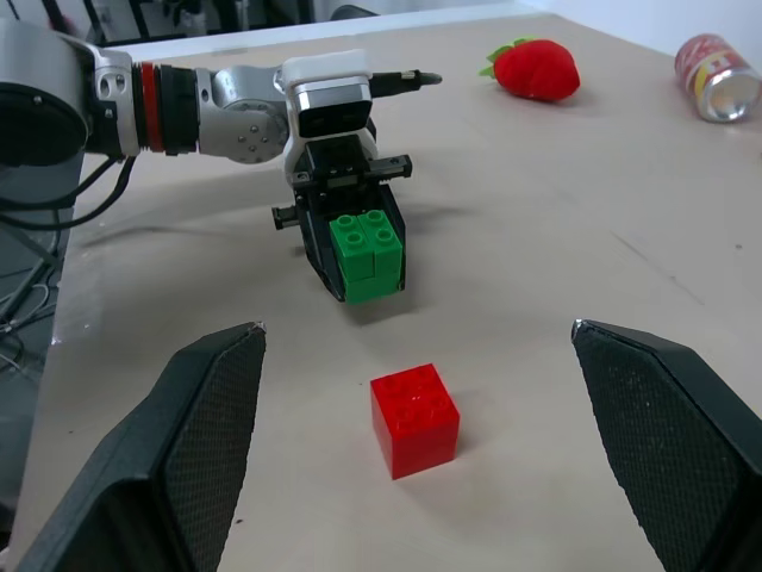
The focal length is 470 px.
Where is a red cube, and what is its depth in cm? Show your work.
Location: (417, 417)
Opposite edges: (401, 372), (431, 466)
Size in pixels = √((431 − 401)² + (466 − 372)²) = 99 px
Actual size ≈ 4.3 cm
Depth = focal length × actual size ÷ size in pixels = 470 × 4.3 ÷ 99 = 20.4 cm
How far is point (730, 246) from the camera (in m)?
0.33
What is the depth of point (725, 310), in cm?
28.3
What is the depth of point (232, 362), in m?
0.08
